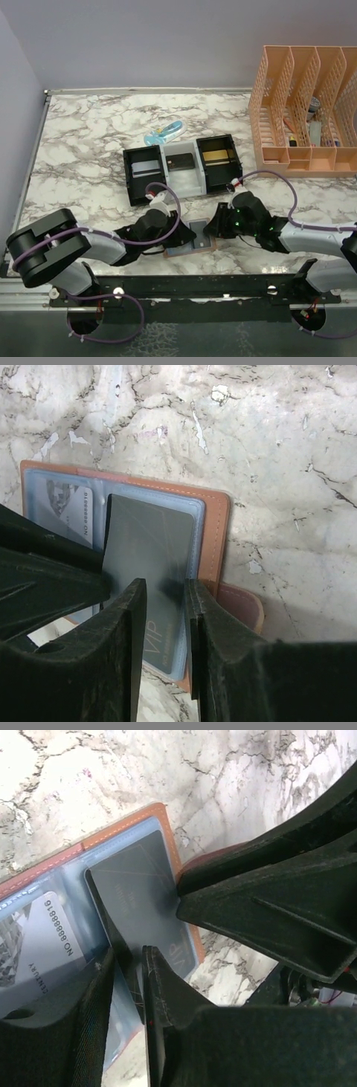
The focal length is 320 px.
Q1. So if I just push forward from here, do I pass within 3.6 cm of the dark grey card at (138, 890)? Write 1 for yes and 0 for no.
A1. 1

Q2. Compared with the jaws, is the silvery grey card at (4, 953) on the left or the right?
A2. The answer is left.

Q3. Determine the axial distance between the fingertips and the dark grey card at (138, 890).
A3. Roughly 2.5 cm.

